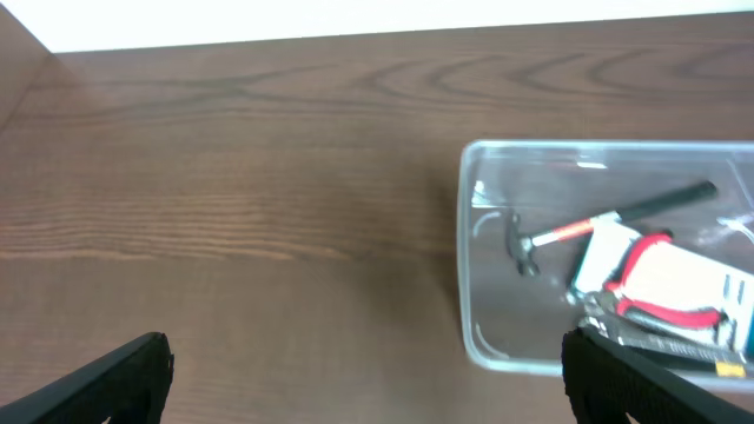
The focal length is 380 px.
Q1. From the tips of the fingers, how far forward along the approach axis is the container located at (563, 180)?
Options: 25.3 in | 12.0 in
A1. 12.0 in

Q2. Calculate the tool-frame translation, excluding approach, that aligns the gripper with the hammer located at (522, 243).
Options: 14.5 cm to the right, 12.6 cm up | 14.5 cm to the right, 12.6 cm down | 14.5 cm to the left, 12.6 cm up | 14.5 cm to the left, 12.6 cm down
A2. 14.5 cm to the right, 12.6 cm down

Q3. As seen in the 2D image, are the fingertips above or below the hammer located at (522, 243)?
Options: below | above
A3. below

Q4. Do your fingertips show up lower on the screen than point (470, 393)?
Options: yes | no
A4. no

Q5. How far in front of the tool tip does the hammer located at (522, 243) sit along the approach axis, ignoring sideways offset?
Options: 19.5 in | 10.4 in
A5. 10.4 in

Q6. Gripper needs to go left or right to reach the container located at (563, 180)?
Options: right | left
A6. right

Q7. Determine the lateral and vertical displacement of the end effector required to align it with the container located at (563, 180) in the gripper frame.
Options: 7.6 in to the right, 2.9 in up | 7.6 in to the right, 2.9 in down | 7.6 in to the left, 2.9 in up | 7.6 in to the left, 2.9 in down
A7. 7.6 in to the right, 2.9 in down

